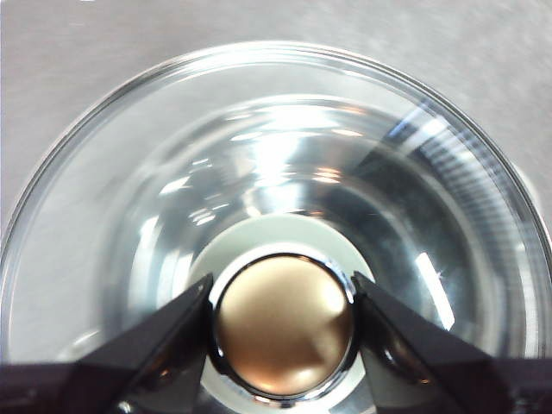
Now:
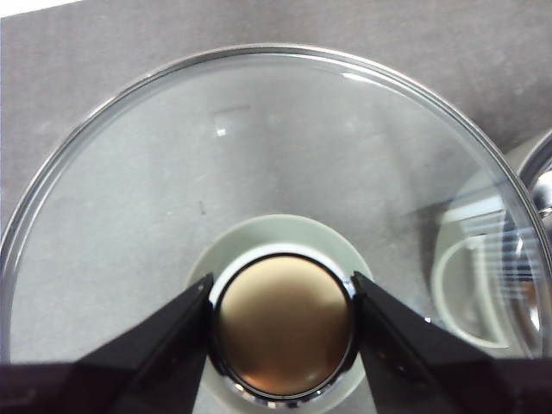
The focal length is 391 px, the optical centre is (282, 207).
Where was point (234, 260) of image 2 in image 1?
moved
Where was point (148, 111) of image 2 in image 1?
out of view
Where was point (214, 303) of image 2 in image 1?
moved
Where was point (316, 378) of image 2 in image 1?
moved
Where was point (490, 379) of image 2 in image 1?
on the gripper
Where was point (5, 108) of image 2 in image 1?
out of view
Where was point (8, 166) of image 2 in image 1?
out of view
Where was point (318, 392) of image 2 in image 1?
moved
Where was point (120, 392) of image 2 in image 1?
on the gripper
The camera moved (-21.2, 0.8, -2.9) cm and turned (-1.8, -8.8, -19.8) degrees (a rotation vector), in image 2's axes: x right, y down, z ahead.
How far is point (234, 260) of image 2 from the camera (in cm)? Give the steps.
Match in image 1: it moved, so can't triangulate
Depth by eye ≈ 11.7 cm
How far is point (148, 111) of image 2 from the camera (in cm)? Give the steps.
Match in image 1: out of view, so can't triangulate
Depth by eye ≈ 43.8 cm
